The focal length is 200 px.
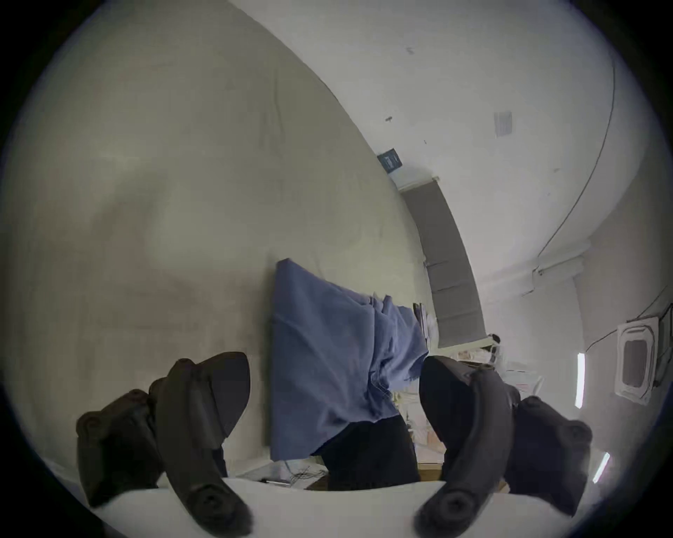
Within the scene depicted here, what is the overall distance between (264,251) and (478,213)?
7.689ft

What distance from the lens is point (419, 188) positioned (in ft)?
4.346

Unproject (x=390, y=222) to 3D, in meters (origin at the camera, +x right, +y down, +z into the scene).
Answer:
(0.191, -0.168, 0.678)

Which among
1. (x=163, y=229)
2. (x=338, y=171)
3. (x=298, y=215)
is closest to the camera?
(x=163, y=229)

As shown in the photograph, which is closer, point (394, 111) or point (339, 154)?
point (339, 154)

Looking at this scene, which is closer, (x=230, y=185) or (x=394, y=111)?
(x=230, y=185)

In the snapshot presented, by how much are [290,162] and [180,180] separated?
15.6 centimetres

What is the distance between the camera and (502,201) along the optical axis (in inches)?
60.81

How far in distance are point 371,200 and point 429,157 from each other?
1037mm

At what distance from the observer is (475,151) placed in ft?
3.468

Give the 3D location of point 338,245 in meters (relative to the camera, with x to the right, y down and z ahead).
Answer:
(0.002, -0.036, 0.289)

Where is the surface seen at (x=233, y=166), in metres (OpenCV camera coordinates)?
(-0.094, -0.094, 0.149)

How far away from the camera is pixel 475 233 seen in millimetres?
2124

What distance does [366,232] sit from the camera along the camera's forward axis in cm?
41.4

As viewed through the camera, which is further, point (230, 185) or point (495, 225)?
point (495, 225)

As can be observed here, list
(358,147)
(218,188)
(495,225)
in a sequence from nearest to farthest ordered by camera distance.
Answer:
(218,188), (358,147), (495,225)

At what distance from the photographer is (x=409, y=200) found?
1.333m

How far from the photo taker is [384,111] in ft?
2.829

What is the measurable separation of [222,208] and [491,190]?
2140 mm

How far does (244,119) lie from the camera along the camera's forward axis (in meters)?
0.166

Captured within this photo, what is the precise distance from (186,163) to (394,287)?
48.5 cm

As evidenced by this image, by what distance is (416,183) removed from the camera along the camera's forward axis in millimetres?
1356

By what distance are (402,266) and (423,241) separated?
0.656 m
